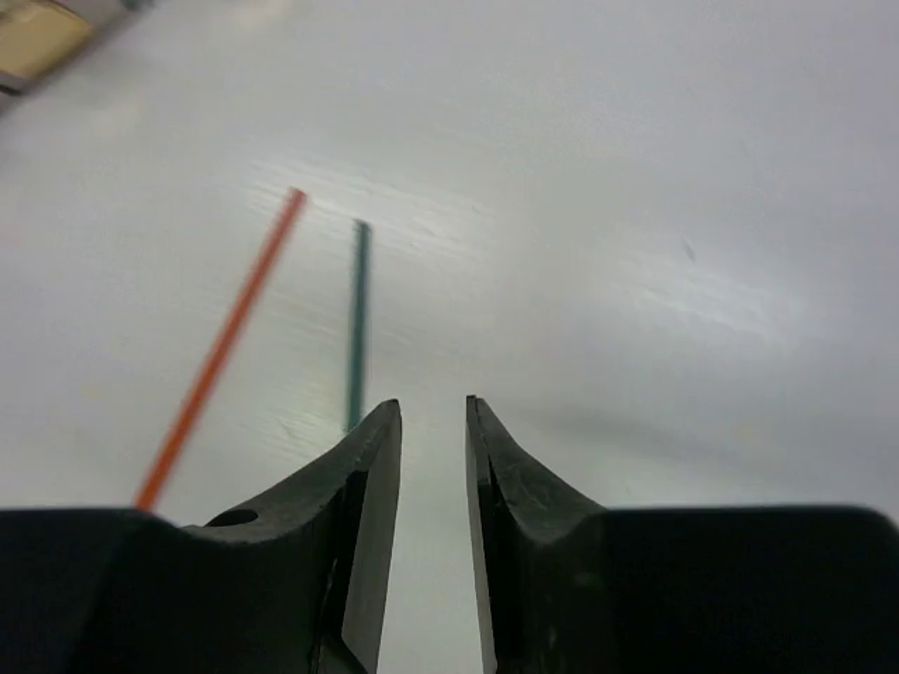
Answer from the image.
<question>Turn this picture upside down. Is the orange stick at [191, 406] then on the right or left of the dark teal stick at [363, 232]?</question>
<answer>right</answer>
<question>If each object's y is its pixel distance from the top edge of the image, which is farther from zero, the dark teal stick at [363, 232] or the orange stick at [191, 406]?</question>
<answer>the orange stick</answer>
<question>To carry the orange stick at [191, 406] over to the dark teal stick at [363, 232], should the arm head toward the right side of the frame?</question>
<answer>yes</answer>
